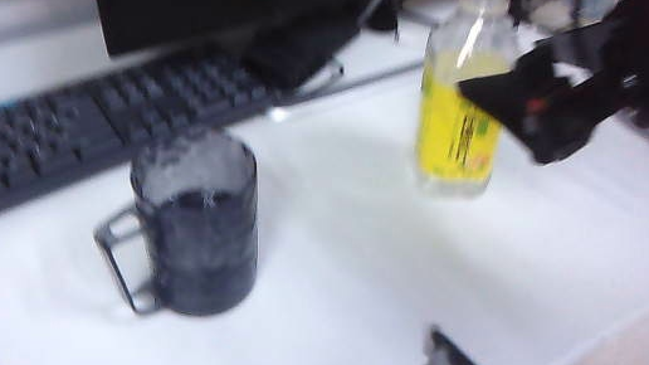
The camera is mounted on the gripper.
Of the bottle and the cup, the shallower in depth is the cup.
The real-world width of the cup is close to 3.5 in.
